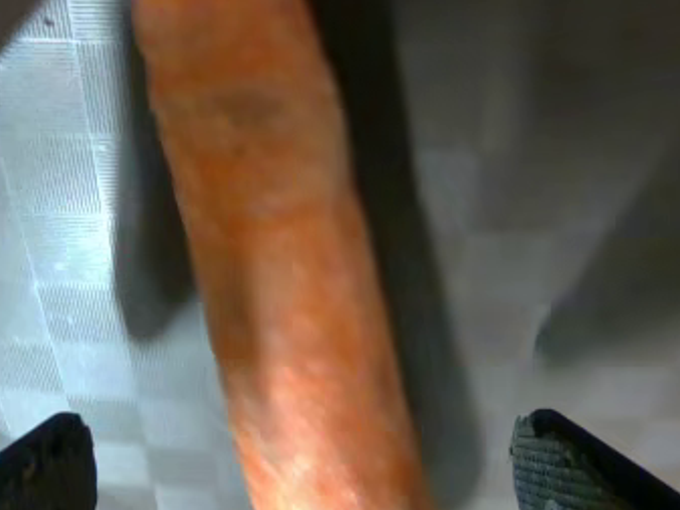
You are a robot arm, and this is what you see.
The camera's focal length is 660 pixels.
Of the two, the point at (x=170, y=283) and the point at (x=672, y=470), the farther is the point at (x=672, y=470).
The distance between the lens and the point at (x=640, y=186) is 3.4 in.
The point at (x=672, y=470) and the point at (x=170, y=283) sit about 3.8 in from each other.
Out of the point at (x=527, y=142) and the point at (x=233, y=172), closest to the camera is the point at (x=233, y=172).
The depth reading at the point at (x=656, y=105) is 3.2 in.
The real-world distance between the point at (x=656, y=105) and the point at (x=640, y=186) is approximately 0.5 in.
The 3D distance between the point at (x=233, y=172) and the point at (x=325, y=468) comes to 1.6 in.
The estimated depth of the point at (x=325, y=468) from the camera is 3.3 in.
